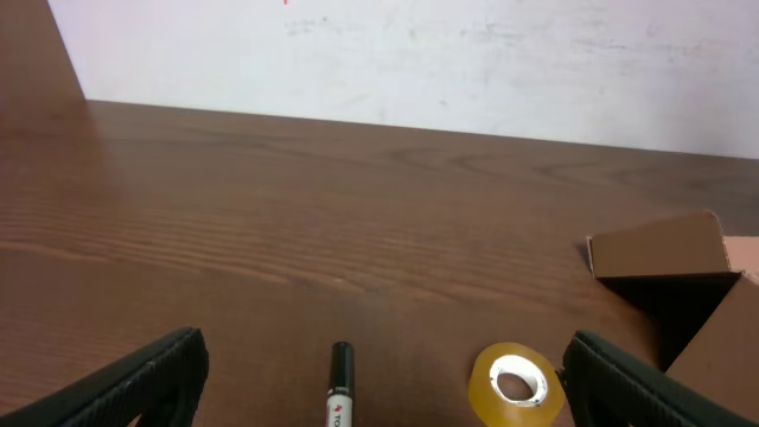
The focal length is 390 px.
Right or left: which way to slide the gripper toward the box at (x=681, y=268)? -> right
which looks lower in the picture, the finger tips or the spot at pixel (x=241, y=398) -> the spot at pixel (x=241, y=398)
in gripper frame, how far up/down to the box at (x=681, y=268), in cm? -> 6.8 centimeters down
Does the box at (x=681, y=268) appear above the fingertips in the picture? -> yes
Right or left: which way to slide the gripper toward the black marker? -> left
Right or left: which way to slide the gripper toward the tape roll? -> right
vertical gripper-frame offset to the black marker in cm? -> 12.4 centimeters down
